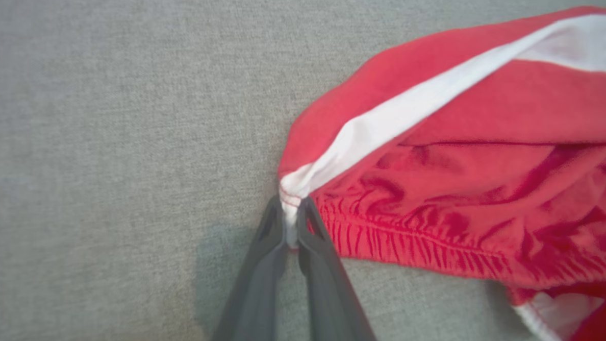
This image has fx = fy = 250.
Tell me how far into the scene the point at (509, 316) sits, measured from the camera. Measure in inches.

Around 4.7 inches.

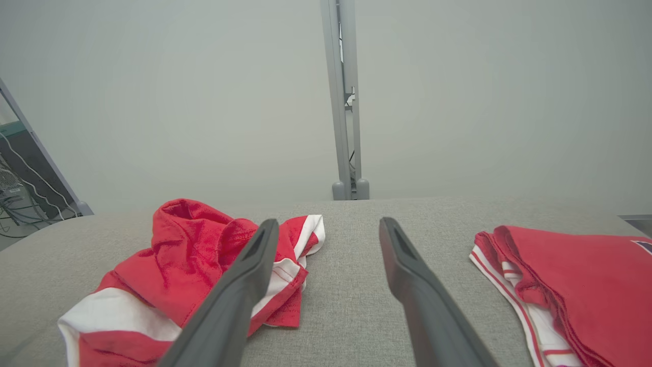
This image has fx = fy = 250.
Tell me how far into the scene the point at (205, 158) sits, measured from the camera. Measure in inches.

Around 30.6 inches.

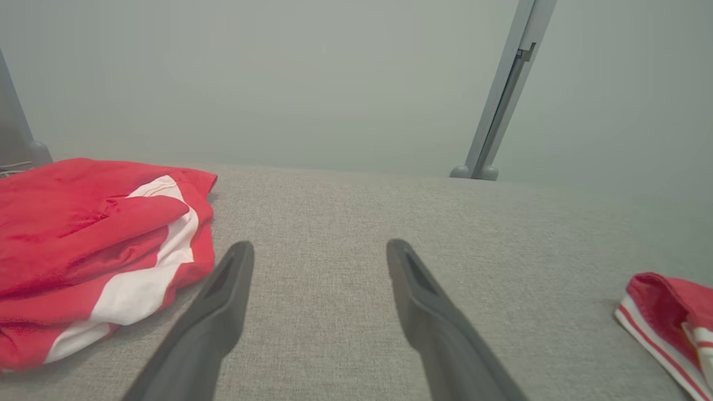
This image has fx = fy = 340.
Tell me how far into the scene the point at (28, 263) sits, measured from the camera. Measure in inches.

Around 6.5 inches.

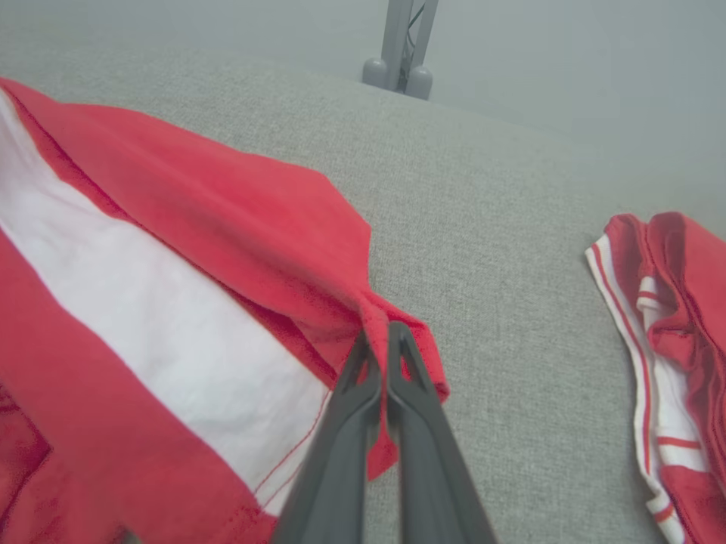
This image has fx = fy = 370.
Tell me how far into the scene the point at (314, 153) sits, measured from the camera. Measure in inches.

Around 9.5 inches.

